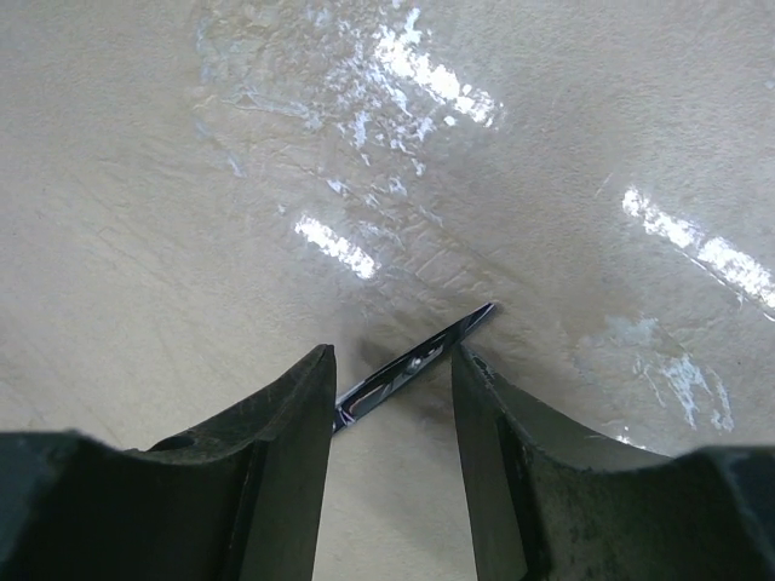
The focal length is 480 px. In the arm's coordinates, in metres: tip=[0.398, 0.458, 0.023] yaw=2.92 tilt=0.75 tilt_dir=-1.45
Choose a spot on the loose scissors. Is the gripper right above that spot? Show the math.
Loose scissors: at (426, 351)
Spot straight below the gripper: (401, 347)
Error right in the picture: about 0.009 m
Error up in the picture: about 0.000 m
Picture right, in the arm's axes = (cos(yaw), sin(yaw)) = (cos(2.92), sin(2.92)) = (-0.976, 0.220)
Picture up, in the arm's axes = (-sin(yaw), cos(yaw)) = (-0.220, -0.976)
Move = error right * picture right + error up * picture up = 0.009 * (-0.976, 0.220) + 0.000 * (-0.220, -0.976) = (-0.009, 0.002) m
Target = tip + move = (0.398, 0.458) + (-0.009, 0.002) = (0.389, 0.460) m
Distance to move = sqrt((-0.009)^2 + 0.002^2) = 0.009 m
Lined up (within 0.02 m)? 0.009 < 0.02, so yes
